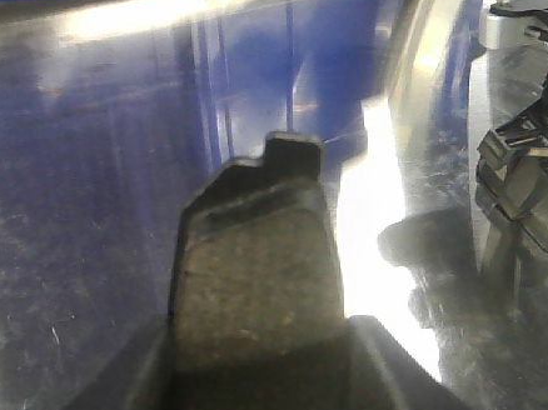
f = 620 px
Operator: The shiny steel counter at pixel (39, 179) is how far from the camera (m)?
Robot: 0.424
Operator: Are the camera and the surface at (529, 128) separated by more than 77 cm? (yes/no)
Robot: No
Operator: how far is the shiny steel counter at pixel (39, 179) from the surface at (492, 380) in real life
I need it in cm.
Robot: 31.9
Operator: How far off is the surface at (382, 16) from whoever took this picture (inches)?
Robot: 26.6
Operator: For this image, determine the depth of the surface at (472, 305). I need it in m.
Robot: 0.402
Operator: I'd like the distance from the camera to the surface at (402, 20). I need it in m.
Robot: 0.677
